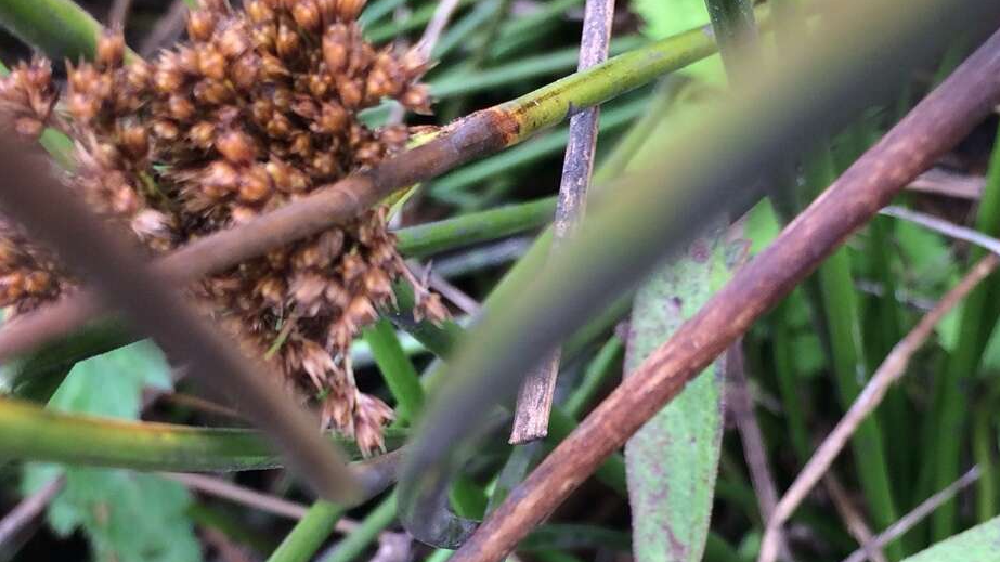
the clump of vegetation at (236, 168) depth - 4 inches.
